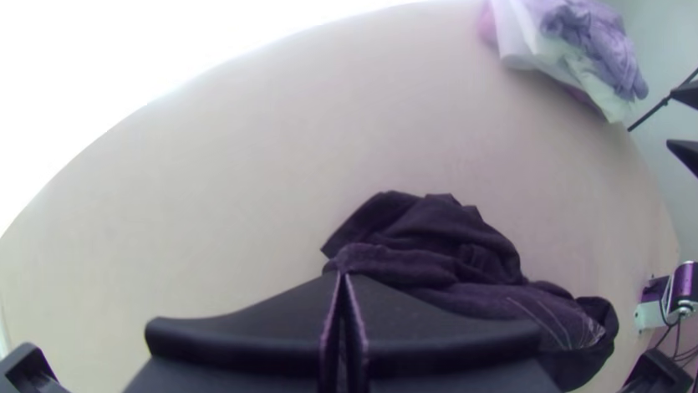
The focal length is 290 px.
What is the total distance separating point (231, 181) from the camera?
0.908 feet

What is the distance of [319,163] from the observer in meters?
0.291

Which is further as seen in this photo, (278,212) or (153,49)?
(153,49)

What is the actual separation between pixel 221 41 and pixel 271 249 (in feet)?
1.038

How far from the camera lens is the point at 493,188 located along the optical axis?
0.298m

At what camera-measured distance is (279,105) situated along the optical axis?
31.3 centimetres

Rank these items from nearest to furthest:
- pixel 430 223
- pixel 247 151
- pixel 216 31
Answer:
pixel 430 223, pixel 247 151, pixel 216 31

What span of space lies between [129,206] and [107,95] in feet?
0.733

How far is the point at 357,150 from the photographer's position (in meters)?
0.300

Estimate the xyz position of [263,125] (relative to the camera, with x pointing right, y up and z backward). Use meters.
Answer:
(-0.094, 0.079, -0.303)

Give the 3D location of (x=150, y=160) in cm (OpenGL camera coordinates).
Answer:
(-23.1, 4.3, -27.8)

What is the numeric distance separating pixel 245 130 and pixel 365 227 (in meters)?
0.169

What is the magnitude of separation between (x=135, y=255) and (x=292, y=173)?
0.639 ft

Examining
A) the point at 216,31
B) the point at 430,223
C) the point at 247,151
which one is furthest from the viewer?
the point at 216,31

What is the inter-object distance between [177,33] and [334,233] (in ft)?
1.406

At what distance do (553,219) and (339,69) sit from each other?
32.8cm

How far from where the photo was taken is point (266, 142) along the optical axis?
0.296 meters

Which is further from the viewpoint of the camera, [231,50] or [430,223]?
[231,50]

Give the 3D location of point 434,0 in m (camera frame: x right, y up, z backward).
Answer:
(0.160, 0.364, -0.428)

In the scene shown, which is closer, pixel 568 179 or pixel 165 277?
pixel 165 277

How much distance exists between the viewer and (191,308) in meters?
0.230

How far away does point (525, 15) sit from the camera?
12.34 inches

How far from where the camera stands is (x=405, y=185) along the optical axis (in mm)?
290
